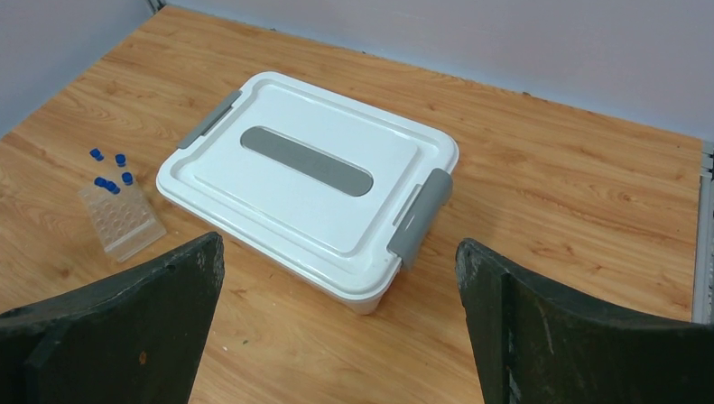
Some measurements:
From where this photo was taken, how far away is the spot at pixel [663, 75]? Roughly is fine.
Around 21 inches
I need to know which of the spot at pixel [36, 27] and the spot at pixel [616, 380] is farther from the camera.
The spot at pixel [36, 27]
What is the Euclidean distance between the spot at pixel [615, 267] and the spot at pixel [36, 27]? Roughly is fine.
Around 42 inches
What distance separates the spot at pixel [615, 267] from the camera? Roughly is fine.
Around 19 inches
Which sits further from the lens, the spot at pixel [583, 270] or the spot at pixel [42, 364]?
The spot at pixel [583, 270]
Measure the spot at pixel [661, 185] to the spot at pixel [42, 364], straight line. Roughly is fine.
Around 27 inches
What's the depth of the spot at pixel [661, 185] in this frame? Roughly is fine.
Around 21 inches
